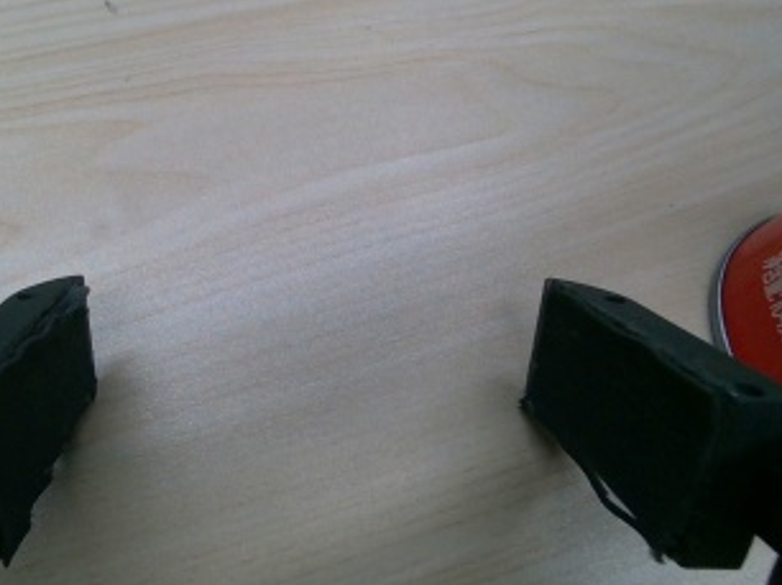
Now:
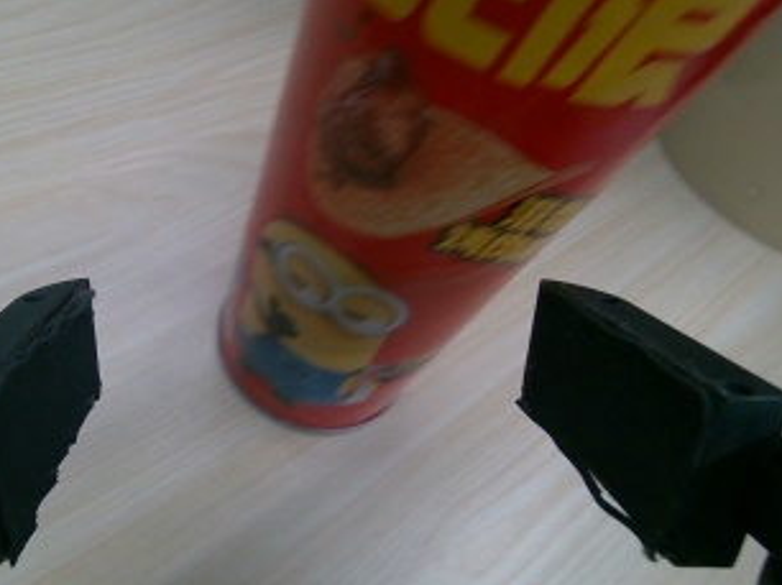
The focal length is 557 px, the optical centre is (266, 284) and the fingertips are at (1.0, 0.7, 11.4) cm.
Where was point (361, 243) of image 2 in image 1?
out of view
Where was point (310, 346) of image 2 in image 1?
out of view
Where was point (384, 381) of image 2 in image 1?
out of view
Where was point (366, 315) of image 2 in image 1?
out of view
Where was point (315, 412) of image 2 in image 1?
out of view
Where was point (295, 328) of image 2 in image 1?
out of view
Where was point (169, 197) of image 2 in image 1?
[597, 89]
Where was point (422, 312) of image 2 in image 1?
out of view
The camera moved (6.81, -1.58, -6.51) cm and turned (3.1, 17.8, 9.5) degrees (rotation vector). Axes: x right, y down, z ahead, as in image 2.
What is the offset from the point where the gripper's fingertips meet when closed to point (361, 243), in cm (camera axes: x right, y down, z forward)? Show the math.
In image 1: out of view, so can't triangulate
Depth ≈ 11.9 cm
Right of the camera = (x - centre x) · depth / focal length = (361 - 266) · 11.9 / 557 = 2.0 cm
Down from the camera = (y - centre y) · depth / focal length = (243 - 284) · 11.9 / 557 = -0.9 cm
From the fingertips = (right, down, depth) - fingertips = (2.0, -0.9, 11.9) - (1.0, 0.7, 11.4) = (1.0, -1.6, 0.5) cm
Between the fingers? maybe
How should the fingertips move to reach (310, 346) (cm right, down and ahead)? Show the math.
In image 1: out of view, so can't triangulate
Depth ≈ 15.0 cm
Right of the camera = (x - centre x) · depth / focal length = (310 - 266) · 15.0 / 557 = 1.2 cm
Down from the camera = (y - centre y) · depth / focal length = (346 - 284) · 15.0 / 557 = 1.7 cm
From the fingertips = (right, down, depth) - fingertips = (1.2, 1.7, 15.0) - (1.0, 0.7, 11.4) = (0.2, 1.0, 3.6) cm
Between the fingers? no
